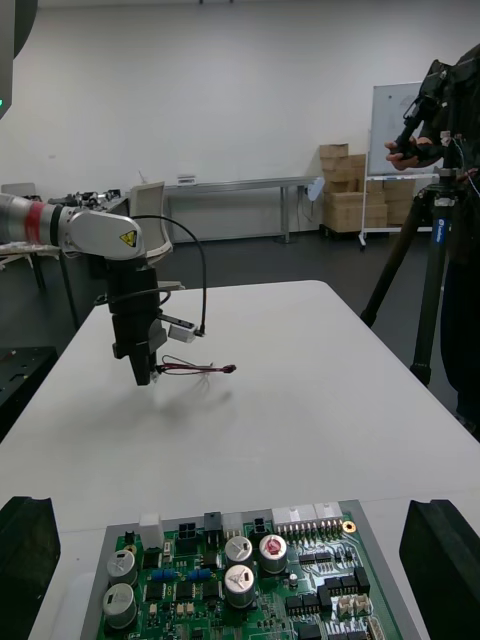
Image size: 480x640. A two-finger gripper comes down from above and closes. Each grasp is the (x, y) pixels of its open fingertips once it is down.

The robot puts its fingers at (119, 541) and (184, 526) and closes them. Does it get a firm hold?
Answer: Yes

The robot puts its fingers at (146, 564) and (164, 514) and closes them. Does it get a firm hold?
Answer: Yes

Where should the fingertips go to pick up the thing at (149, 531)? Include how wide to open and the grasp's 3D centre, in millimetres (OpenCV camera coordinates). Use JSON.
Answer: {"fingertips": [[152, 570], [160, 507]], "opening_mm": 49, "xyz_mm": [-55, 151, 273]}

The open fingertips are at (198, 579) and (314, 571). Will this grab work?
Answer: Yes

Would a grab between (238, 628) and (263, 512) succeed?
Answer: No

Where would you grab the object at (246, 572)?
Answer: [[209, 577], [304, 572]]

